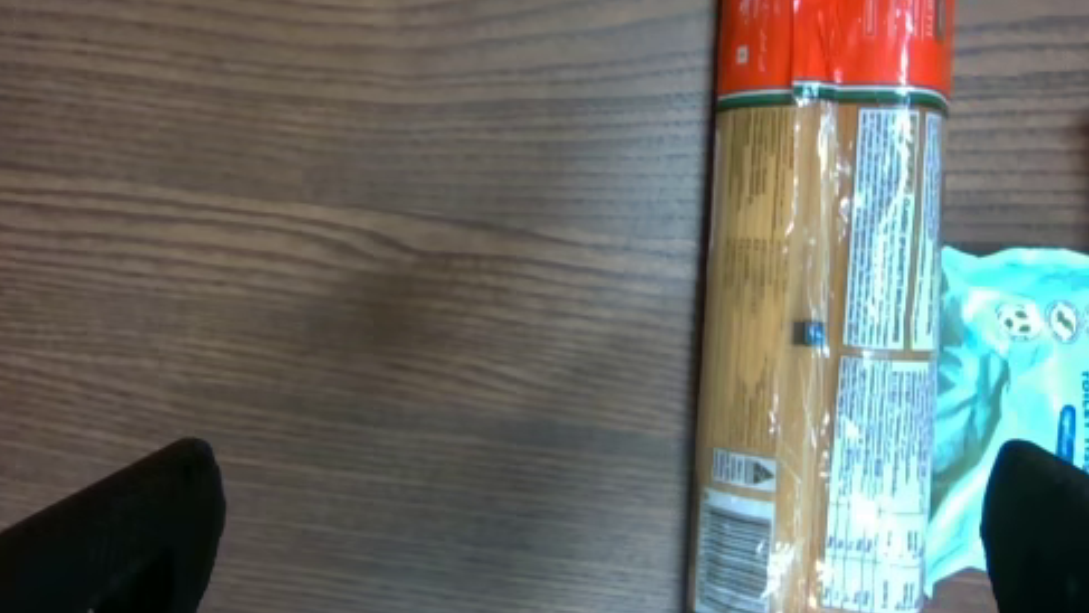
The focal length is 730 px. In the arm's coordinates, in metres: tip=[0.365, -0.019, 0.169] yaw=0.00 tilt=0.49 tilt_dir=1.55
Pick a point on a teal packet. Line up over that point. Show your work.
Teal packet: at (1038, 379)
Where the gripper would land: (581, 332)
Error right in the picture ≈ 0.152 m
Error up in the picture ≈ -0.012 m
Picture right, in the arm's axes = (cos(yaw), sin(yaw)) = (cos(0.00), sin(0.00)) = (1.000, 0.000)
Picture up, in the arm's axes = (-sin(yaw), cos(yaw)) = (0.000, 1.000)
Move = error right × picture right + error up × picture up = 0.152 × (1.000, 0.000) + (-0.012) × (0.000, 1.000) = (0.152, -0.012) m
New position = tip + move = (0.365, -0.019) + (0.152, -0.012) = (0.517, -0.031) m
Distance to move = √(0.152² + (-0.012)²) = 0.152 m
Lined up to begin with (within 0.02 m)? 0.152 ≥ 0.02, so no
